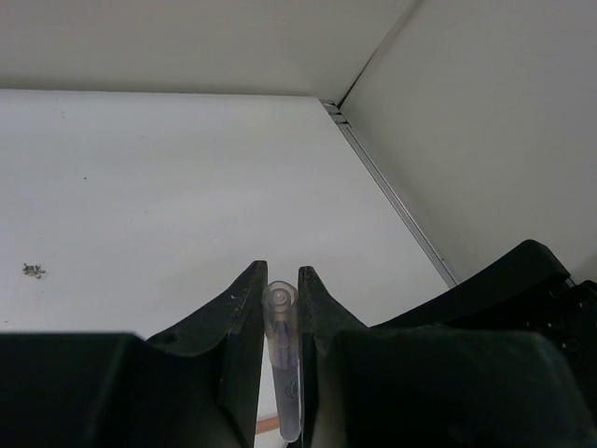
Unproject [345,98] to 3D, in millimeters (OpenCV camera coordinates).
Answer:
(128, -330, 916)

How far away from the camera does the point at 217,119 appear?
632 mm

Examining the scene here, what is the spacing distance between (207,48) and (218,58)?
32 millimetres

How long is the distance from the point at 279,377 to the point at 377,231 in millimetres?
560

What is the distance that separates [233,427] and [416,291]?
620 mm

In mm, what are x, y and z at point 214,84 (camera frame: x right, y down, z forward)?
(-146, -262, 656)

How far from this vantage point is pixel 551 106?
0.620 meters

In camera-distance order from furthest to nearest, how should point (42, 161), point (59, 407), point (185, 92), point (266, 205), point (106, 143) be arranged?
point (185, 92), point (266, 205), point (106, 143), point (42, 161), point (59, 407)

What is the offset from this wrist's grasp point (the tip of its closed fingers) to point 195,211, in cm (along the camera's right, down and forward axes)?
(-13.3, -4.2, 35.7)

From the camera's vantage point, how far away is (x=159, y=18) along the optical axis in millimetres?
496

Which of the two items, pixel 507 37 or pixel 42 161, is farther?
pixel 507 37

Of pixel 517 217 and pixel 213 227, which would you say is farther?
pixel 517 217

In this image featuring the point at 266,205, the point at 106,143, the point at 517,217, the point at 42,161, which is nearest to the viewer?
the point at 42,161

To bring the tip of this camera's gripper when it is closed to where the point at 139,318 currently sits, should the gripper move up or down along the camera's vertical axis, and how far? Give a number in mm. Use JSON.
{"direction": "down", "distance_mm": 80}

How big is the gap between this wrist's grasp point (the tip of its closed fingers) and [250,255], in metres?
0.369

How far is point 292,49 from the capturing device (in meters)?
0.682

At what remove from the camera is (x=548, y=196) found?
0.656m

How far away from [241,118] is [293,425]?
58.4cm

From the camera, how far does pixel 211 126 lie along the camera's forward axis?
24.16 inches

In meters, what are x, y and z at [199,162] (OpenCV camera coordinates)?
(-0.146, -0.102, 0.558)

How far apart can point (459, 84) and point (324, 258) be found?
455 mm

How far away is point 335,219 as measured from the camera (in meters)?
0.644

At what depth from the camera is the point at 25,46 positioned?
1.443 feet

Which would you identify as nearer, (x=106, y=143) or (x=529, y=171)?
(x=106, y=143)

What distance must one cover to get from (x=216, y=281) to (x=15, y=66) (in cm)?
37.1

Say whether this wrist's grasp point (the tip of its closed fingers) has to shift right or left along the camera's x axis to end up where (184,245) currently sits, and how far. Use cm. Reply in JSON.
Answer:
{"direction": "left", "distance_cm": 13.7}

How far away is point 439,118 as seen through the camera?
76.0 cm
